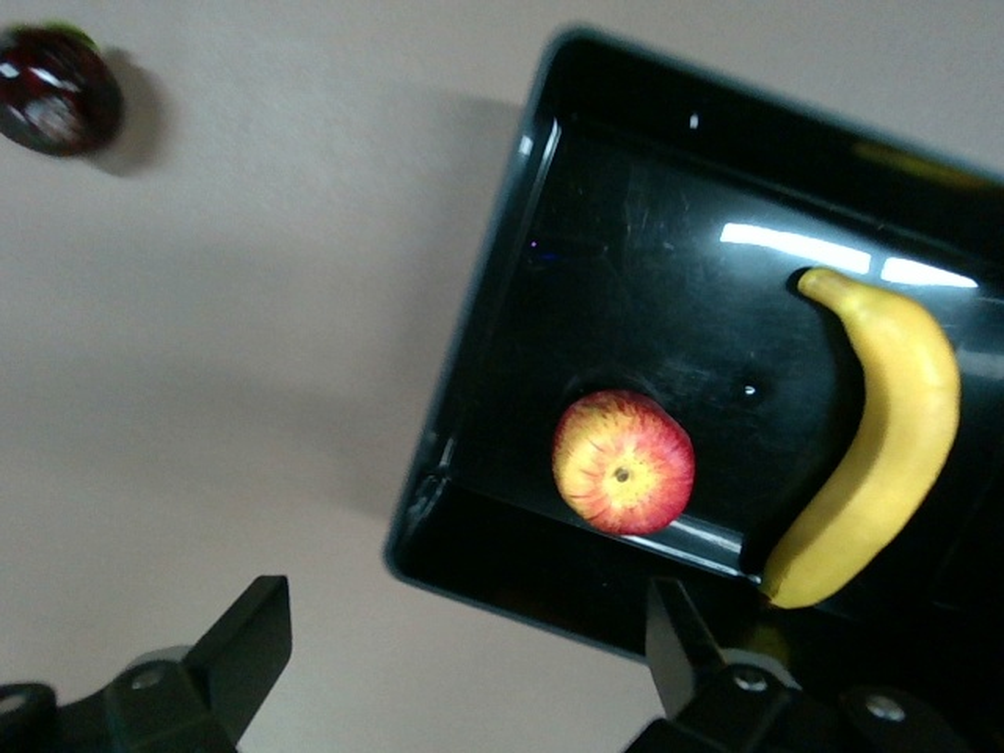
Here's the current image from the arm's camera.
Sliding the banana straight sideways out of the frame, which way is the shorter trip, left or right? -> Right
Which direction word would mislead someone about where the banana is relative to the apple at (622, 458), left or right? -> Left
